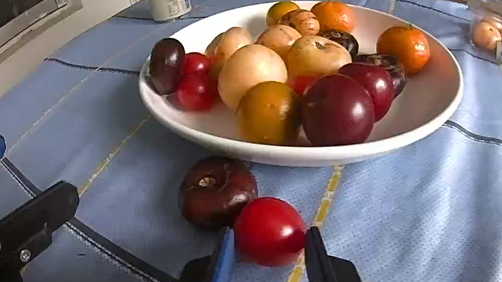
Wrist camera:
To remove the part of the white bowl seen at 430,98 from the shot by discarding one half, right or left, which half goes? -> Right
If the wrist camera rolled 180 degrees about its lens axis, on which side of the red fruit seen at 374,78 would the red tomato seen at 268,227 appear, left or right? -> Right
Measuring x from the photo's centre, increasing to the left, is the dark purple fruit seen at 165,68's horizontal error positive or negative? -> Positive
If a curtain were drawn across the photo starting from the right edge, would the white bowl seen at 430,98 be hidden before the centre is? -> Yes
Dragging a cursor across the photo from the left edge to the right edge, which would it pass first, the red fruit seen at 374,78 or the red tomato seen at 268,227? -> The red tomato
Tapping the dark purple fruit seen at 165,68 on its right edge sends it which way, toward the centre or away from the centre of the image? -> Away from the centre
